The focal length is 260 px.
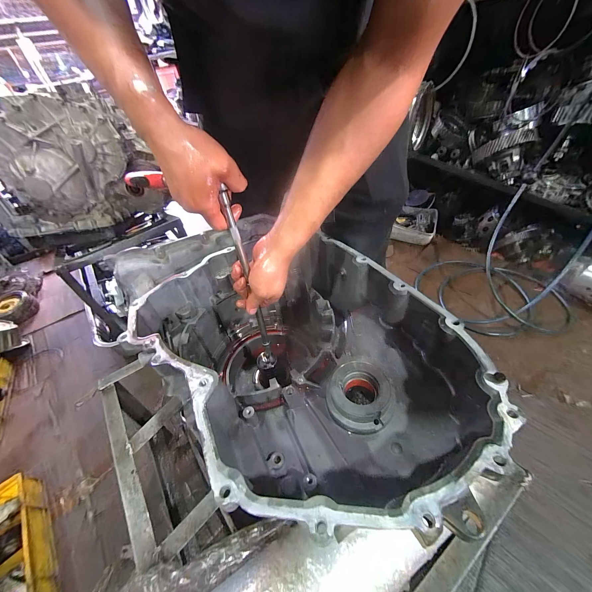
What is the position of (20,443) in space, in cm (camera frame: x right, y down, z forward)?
(-89.5, 47.8, 82.8)

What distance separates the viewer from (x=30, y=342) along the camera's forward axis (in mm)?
1083

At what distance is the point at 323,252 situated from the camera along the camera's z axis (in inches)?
20.00

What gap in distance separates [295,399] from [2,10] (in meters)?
2.778

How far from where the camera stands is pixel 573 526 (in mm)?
596

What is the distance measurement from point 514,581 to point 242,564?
0.622 m

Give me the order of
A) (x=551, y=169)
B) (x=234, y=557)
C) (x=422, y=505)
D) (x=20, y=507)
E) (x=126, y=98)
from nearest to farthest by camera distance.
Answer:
(x=422, y=505), (x=126, y=98), (x=234, y=557), (x=20, y=507), (x=551, y=169)

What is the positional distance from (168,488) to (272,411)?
1.499ft

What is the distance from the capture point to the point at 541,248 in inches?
48.35

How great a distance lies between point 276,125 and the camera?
38.5cm

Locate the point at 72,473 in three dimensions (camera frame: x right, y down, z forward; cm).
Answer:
(-66.0, 52.4, 75.2)

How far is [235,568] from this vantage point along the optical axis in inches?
13.03

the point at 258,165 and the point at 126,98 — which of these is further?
the point at 258,165

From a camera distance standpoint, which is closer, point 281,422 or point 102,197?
point 281,422

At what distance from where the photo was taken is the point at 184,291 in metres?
0.469

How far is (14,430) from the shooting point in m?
0.866

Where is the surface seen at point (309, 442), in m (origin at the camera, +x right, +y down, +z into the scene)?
(0.016, 0.170, 0.298)

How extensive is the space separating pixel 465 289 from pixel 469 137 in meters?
0.627

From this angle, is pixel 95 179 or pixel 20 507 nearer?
pixel 20 507

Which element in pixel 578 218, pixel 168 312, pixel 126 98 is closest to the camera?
pixel 126 98

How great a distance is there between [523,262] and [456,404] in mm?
1263

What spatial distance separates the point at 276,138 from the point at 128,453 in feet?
1.957

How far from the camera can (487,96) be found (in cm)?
105.1
